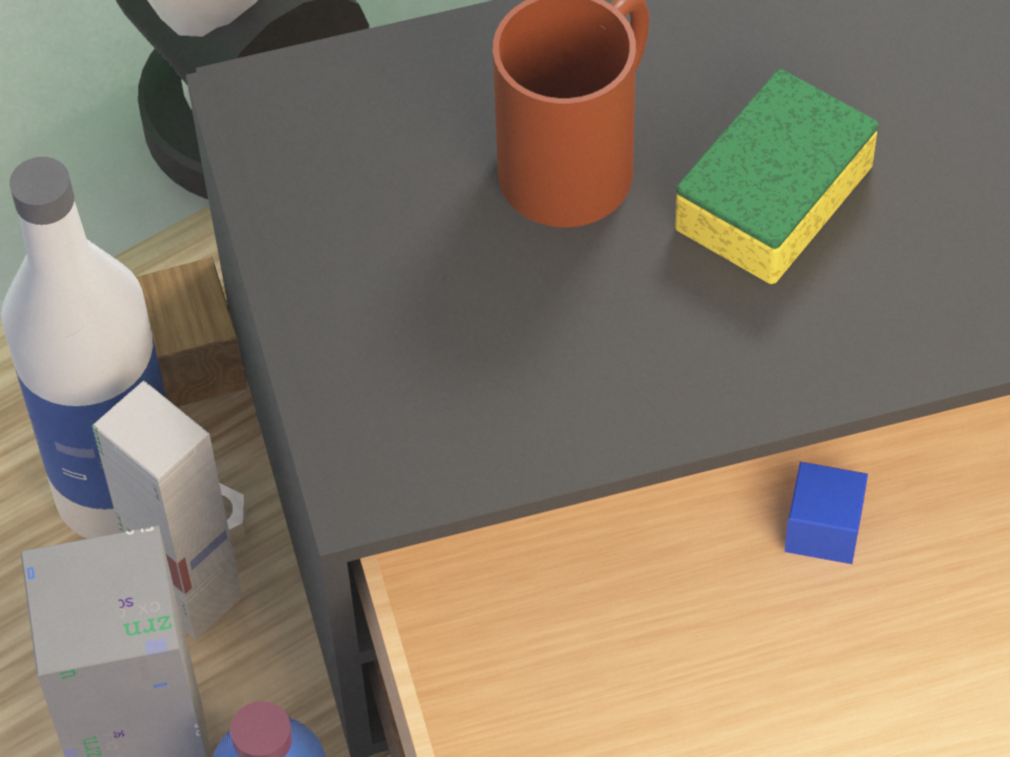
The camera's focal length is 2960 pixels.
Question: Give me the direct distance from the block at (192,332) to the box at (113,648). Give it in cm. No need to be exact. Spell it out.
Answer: Thirty-two centimetres

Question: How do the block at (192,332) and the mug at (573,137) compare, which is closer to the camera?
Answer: The mug

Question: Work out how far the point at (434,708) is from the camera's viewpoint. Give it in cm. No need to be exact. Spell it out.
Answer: One hundred fifty-one centimetres

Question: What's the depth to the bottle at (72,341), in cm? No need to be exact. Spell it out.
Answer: One hundred fifty-four centimetres

